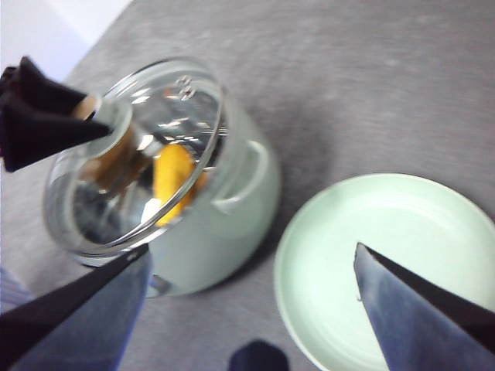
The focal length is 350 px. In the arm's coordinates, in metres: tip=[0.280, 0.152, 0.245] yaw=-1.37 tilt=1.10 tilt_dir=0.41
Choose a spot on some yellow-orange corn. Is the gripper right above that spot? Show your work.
Yellow-orange corn: at (172, 182)
Where the gripper would land: below the picture
Error right in the picture ≈ -0.160 m
Error up in the picture ≈ 0.195 m
Picture right, in the arm's axes = (cos(yaw), sin(yaw)) = (cos(-1.37), sin(-1.37)) = (0.199, -0.980)
Picture up, in the arm's axes = (-sin(yaw), cos(yaw)) = (0.980, 0.199)
Move = error right × picture right + error up × picture up = -0.160 × (0.199, -0.980) + 0.195 × (0.980, 0.199) = (0.159, 0.196) m
Target = tip + move = (0.280, 0.152) + (0.159, 0.196) = (0.439, 0.348) m
Length of the move = √(0.159² + 0.196²) = 0.252 m
Lined up (within 0.02 m)? 0.252 ≥ 0.02, so no
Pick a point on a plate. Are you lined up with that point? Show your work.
Plate: at (340, 239)
Where the gripper would land: below the picture
Error right in the picture ≈ 0.012 m
Error up in the picture ≈ 0.123 m
Picture right, in the arm's axes = (cos(yaw), sin(yaw)) = (cos(-1.37), sin(-1.37)) = (0.199, -0.980)
Picture up, in the arm's axes = (-sin(yaw), cos(yaw)) = (0.980, 0.199)
Move = error right × picture right + error up × picture up = 0.012 × (0.199, -0.980) + 0.123 × (0.980, 0.199) = (0.123, 0.013) m
Target = tip + move = (0.280, 0.152) + (0.123, 0.013) = (0.403, 0.165) m
Length of the move = √(0.123² + 0.013²) = 0.124 m
Lined up (within 0.02 m)? 0.124 ≥ 0.02, so no
